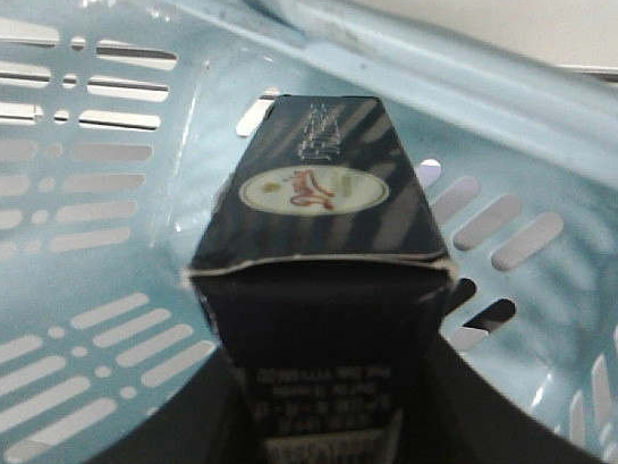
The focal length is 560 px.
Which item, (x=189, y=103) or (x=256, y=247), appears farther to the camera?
(x=189, y=103)

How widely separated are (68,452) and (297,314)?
0.595 ft

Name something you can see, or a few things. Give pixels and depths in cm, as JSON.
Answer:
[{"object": "slotted wall", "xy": [79, 244], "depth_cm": 28.7}, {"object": "cookies", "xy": [328, 210], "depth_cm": 9.4}]

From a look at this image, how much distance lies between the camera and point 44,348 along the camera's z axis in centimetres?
25.5

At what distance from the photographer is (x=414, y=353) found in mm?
83

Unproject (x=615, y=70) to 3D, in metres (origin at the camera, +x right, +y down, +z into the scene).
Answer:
(0.153, -0.081, 0.274)

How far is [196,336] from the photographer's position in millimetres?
297

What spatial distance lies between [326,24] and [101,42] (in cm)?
16.3

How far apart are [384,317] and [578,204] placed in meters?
0.199

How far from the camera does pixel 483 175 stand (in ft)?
0.845

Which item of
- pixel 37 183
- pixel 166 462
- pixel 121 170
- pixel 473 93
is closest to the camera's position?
pixel 166 462

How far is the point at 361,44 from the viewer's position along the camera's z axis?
0.383 feet

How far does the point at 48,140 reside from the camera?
257 millimetres

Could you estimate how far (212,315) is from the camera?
0.079 meters

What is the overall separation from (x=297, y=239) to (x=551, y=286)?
0.207 m

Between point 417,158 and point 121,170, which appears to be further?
point 121,170

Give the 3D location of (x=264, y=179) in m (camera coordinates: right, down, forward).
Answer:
(-0.009, -0.010, 0.108)

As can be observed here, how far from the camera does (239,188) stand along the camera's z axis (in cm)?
10.5
